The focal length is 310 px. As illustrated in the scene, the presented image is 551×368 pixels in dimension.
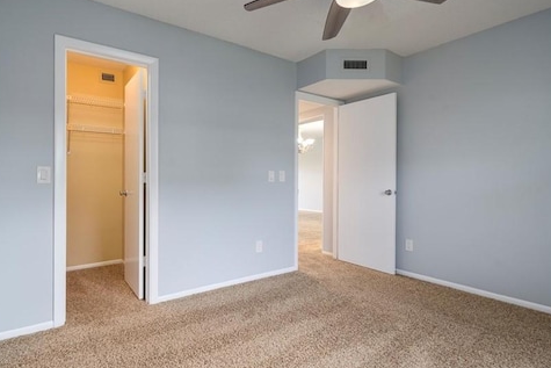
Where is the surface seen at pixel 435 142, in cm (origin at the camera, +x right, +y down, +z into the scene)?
(162, -43, 328)

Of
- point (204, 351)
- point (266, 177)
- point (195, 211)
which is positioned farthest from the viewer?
point (266, 177)

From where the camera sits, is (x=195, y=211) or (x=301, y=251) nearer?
(x=195, y=211)

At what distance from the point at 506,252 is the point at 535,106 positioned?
1246 millimetres

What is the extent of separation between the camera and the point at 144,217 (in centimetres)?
261

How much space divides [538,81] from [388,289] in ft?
7.08

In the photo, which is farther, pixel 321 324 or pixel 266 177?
pixel 266 177

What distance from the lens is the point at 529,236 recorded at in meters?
2.72

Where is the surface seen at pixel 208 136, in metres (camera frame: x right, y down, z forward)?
(-0.65, -0.45, 2.85)

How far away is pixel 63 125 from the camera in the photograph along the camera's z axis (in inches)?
82.5

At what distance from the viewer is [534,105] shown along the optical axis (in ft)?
8.77

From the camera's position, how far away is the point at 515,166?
9.08 ft

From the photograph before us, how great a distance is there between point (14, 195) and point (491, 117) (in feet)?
12.6

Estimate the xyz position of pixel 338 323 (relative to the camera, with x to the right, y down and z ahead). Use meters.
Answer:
(0.44, 1.02, 2.31)

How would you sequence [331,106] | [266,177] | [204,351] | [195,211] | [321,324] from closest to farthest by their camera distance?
[204,351] → [321,324] → [195,211] → [266,177] → [331,106]

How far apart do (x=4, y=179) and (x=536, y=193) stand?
3971mm

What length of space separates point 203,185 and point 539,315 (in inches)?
115

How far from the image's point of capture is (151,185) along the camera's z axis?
2.53m

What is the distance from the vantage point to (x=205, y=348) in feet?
6.24

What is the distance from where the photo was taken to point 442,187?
324 centimetres

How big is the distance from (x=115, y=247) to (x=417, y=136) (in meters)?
3.79

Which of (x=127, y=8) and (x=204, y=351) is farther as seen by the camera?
(x=127, y=8)

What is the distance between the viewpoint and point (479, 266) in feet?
9.84
